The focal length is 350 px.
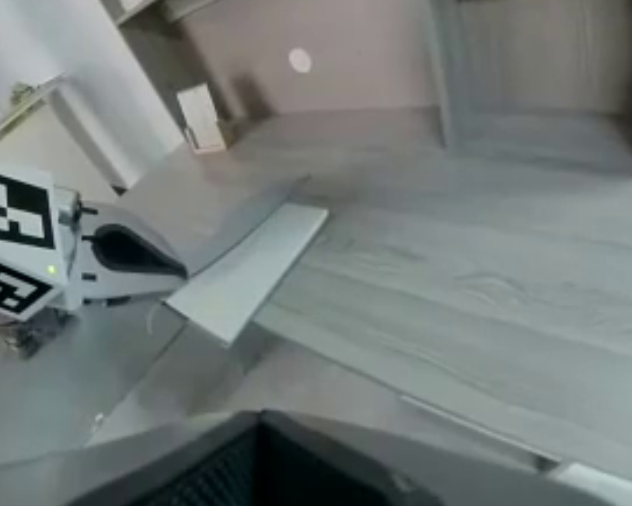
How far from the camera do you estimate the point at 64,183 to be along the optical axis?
1000 millimetres

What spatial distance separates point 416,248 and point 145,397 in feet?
3.010

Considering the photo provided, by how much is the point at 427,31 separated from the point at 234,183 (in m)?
0.396

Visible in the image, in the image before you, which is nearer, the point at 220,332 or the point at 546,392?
the point at 546,392

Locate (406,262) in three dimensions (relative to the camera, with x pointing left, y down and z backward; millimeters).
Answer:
(-96, 10, -370)

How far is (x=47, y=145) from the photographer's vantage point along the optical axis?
0.918 meters

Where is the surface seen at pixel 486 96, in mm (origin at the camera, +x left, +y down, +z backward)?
(-270, -238, -504)

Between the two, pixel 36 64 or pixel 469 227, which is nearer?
pixel 469 227

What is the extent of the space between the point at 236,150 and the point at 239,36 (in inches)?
9.58

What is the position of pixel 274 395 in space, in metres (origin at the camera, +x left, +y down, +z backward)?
(0.129, 0.468, -1.104)

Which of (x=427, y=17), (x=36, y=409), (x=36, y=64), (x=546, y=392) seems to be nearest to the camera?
(x=546, y=392)

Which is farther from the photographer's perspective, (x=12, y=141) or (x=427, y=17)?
(x=12, y=141)

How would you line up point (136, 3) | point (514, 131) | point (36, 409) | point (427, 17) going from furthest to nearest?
point (36, 409) → point (136, 3) → point (514, 131) → point (427, 17)

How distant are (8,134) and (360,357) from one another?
1.167 m

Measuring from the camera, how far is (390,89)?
0.584 metres

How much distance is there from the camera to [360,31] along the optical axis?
52.4 cm

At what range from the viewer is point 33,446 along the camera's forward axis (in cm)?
82.4

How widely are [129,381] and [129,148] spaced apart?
97.6 centimetres

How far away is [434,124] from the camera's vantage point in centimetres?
52.8

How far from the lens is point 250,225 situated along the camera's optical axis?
1.630 feet

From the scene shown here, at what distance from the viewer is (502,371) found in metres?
0.265

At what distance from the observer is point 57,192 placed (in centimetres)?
21.4

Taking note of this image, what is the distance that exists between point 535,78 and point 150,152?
1266 mm
